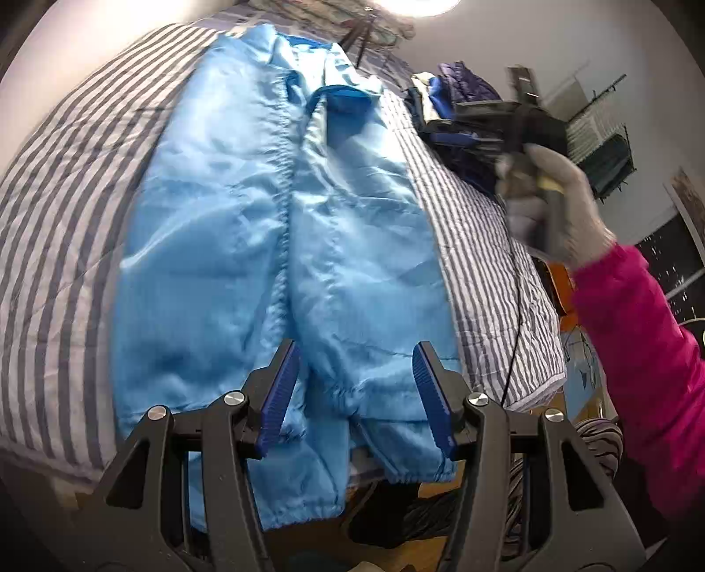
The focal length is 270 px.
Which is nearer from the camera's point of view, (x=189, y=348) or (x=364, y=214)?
(x=189, y=348)

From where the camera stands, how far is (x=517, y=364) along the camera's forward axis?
1.201 ft

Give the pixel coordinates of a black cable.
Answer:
(519,317)

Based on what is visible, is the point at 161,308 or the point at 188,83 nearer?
the point at 161,308

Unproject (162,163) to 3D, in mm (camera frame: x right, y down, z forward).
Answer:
(-170, -105, 182)

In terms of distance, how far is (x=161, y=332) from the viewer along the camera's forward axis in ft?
0.458

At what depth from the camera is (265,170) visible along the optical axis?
0.247m

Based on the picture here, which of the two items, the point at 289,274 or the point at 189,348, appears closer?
the point at 189,348

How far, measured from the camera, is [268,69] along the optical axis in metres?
0.332

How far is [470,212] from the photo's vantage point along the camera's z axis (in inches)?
18.73

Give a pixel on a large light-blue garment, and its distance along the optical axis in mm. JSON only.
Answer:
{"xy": [273, 229], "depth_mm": 223}

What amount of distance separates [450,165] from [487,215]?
0.134 meters

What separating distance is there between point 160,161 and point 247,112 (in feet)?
0.468

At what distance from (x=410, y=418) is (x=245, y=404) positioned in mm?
144

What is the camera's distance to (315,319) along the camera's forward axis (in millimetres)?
191

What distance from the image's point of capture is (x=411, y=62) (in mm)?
1369

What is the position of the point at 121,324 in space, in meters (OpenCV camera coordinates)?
(-0.147, 0.027, 0.124)

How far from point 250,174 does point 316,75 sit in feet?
1.212

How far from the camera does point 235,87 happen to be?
11.02 inches

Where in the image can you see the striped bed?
(57, 211)
